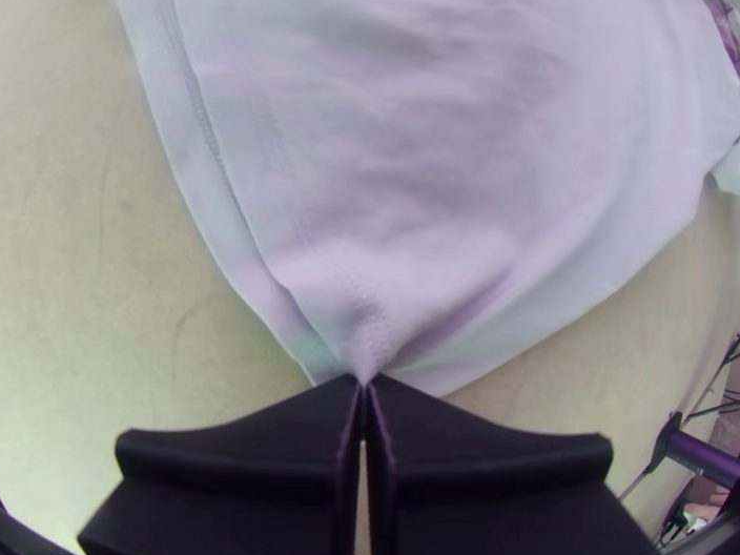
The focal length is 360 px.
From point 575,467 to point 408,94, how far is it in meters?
0.112

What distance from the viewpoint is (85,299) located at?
87 millimetres

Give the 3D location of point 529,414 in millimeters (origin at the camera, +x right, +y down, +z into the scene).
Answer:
(76, 64, 151)

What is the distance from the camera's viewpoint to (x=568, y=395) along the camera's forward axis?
160mm

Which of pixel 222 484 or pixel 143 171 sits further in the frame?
pixel 143 171

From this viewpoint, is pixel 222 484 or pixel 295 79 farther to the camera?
pixel 295 79

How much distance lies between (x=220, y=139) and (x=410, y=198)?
0.063 metres

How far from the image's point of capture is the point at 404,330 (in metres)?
0.109

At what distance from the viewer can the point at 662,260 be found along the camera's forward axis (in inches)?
7.05

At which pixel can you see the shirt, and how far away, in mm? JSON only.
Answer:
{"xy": [408, 184], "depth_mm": 114}

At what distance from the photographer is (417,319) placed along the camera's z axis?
0.110 m

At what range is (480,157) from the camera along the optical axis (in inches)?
4.75

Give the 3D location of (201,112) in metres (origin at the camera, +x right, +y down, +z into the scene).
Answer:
(-0.051, -0.050, 0.093)

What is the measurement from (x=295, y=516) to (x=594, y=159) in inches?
6.70

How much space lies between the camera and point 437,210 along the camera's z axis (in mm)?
119

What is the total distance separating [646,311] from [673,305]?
0.157ft

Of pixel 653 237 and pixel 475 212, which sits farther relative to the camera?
pixel 653 237

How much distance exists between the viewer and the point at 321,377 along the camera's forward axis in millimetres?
111
